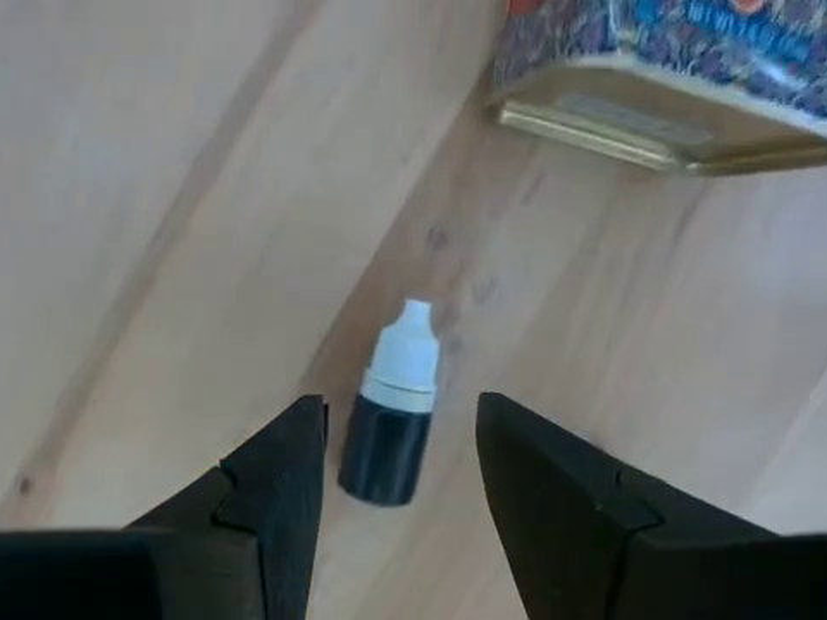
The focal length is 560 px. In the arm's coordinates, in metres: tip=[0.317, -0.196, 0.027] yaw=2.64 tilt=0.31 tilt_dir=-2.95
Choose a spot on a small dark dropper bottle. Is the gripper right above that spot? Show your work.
Small dark dropper bottle: at (391, 429)
Going straight down, the gripper lands at: (368, 385)
Error right in the image ≈ 0.004 m
Error up in the image ≈ -0.010 m
Image right, in the arm's axes = (cos(yaw), sin(yaw)) = (cos(2.64), sin(2.64)) = (-0.877, 0.481)
Image up, in the arm's axes = (-sin(yaw), cos(yaw)) = (-0.481, -0.877)
Move = error right * image right + error up * image up = 0.004 * (-0.877, 0.481) + (-0.010) * (-0.481, -0.877) = (0.001, 0.011) m
Goal = tip + move = (0.317, -0.196) + (0.001, 0.011) = (0.318, -0.185) m
Distance to move = sqrt(0.001^2 + 0.011^2) = 0.011 m
Lined up (within 0.02 m)? 0.011 < 0.02, so yes
